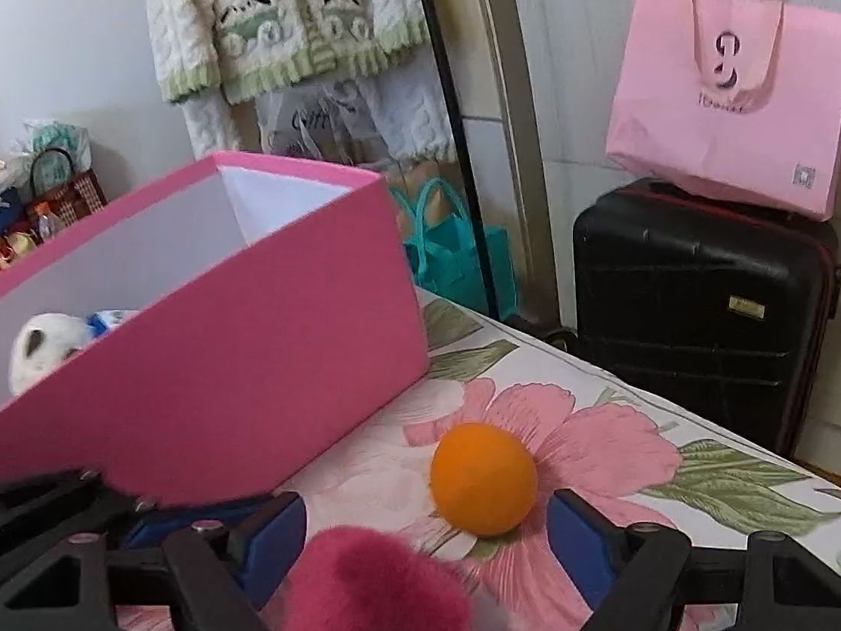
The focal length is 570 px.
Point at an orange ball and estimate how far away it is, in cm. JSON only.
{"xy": [480, 471], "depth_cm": 19.6}
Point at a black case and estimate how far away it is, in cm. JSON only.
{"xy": [707, 304], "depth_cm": 62.5}
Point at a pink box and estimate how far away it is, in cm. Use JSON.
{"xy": [279, 325], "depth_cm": 22.4}
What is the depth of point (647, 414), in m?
0.239
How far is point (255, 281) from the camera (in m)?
0.208
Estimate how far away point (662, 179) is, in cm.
68.1
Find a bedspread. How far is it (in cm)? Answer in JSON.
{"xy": [623, 447], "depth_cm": 22.9}
